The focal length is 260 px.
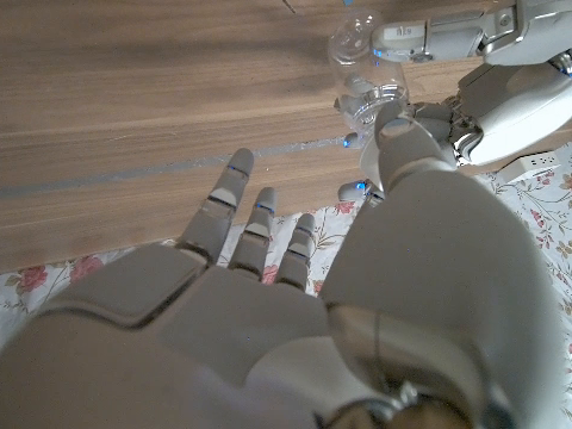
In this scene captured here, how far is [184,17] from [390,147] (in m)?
0.209

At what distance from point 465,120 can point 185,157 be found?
1.064ft

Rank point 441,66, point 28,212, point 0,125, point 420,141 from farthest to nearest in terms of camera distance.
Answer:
point 28,212, point 441,66, point 0,125, point 420,141

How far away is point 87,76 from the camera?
24.9 cm

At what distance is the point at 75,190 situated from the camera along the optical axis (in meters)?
0.381

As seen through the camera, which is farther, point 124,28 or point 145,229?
point 145,229

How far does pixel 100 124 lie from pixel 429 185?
1.082 ft

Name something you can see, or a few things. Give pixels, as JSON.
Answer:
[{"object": "clear medicine bottle", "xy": [360, 66]}]

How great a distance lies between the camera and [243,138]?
0.365 meters

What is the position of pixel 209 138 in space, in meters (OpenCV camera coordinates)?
(-0.095, -0.088, 0.351)

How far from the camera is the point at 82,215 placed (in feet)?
1.433

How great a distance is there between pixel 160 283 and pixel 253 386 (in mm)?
32

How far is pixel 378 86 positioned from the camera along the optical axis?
0.173 meters

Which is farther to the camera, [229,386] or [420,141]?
[420,141]

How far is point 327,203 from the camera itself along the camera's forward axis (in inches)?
25.65

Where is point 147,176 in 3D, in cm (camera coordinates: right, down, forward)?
(-18.9, -4.7, 39.1)

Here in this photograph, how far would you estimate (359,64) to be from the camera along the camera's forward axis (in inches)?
6.89

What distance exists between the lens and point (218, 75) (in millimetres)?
273
